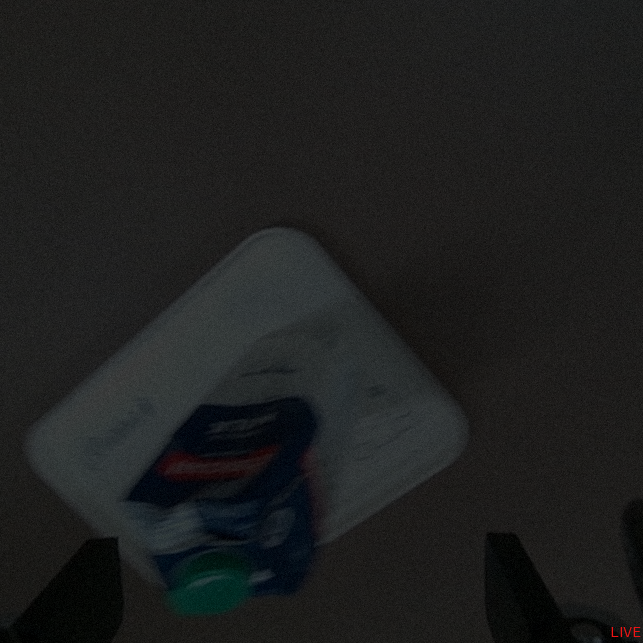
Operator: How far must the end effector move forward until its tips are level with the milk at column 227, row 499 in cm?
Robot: 9.6 centimetres
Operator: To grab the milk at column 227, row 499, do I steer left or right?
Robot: Left
